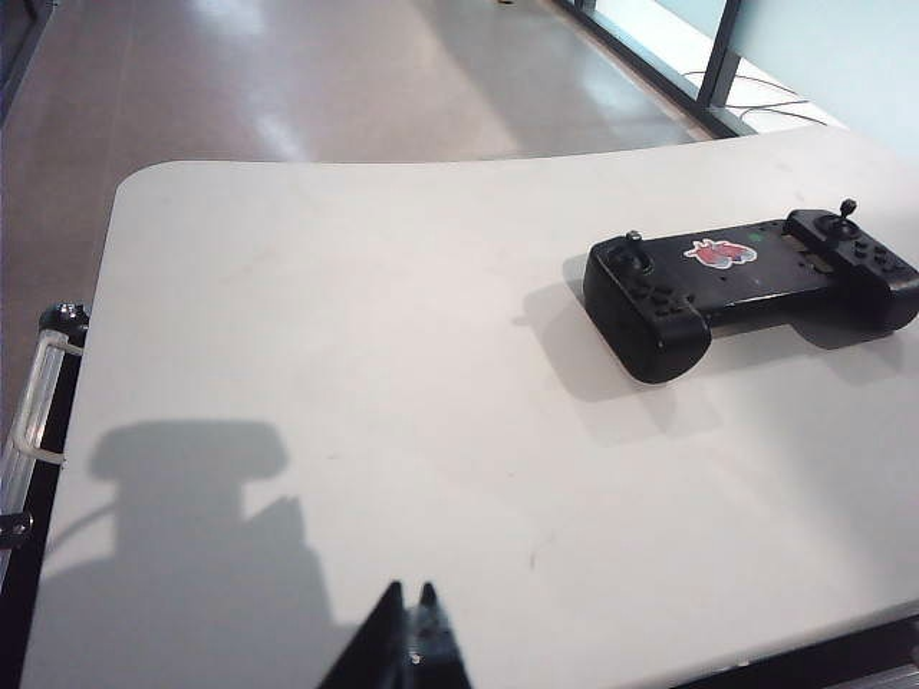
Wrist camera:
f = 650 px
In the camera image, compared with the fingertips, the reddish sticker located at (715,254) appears higher.
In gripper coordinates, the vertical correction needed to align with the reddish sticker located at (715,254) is 9 centimeters down.
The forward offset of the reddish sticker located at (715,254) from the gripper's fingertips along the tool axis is 37 centimeters.
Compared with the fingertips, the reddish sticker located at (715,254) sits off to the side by 18 centimeters right.
